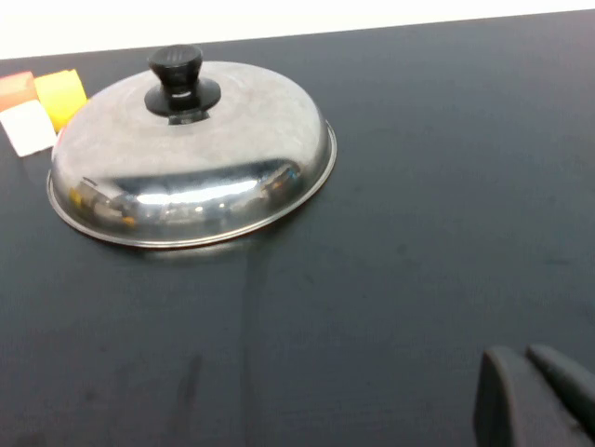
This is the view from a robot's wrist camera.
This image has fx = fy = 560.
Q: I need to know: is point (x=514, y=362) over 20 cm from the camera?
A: no
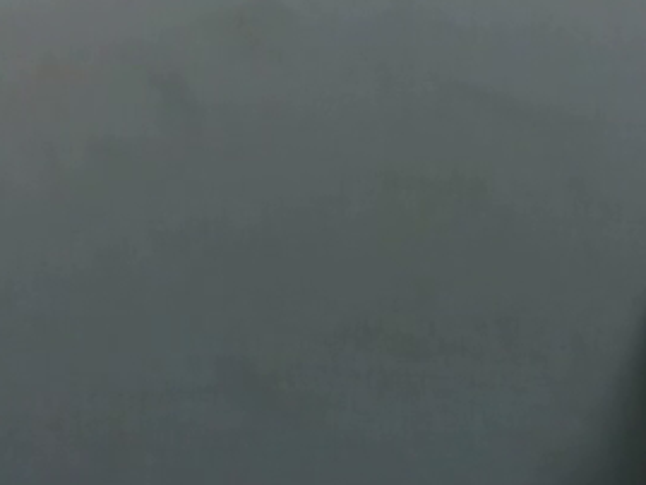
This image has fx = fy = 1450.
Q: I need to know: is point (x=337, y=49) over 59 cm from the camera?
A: no
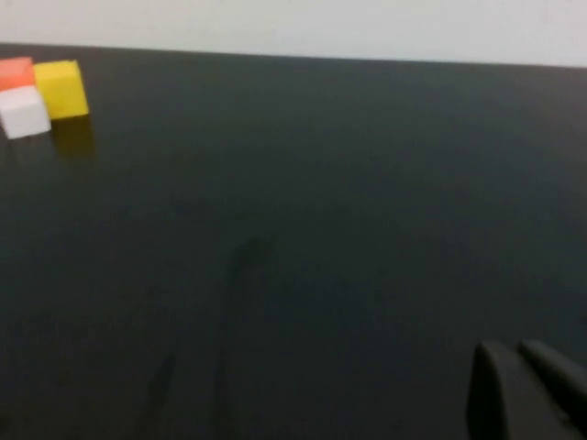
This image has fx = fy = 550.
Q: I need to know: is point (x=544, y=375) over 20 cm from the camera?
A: no
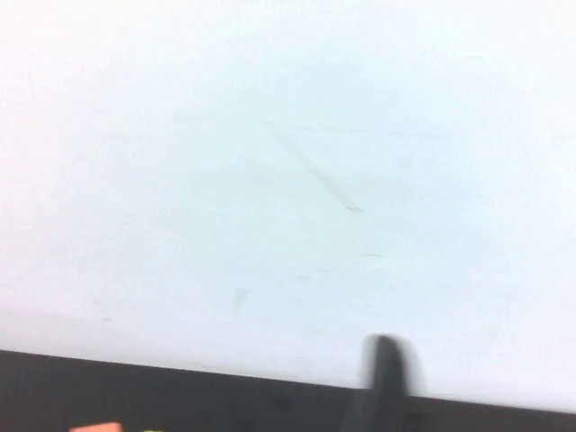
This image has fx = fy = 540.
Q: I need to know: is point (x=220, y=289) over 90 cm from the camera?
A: no
